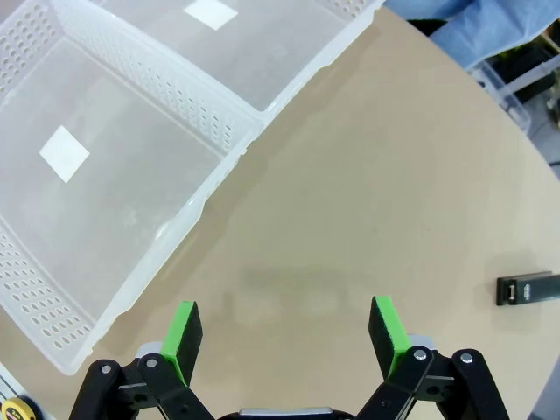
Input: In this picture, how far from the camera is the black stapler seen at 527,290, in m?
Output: about 0.259m
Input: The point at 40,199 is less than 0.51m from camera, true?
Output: yes
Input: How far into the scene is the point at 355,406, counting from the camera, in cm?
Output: about 25.4cm
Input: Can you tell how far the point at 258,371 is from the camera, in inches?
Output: about 9.7in
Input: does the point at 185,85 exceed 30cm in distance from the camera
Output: no
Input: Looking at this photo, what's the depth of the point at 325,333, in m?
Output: about 0.260m
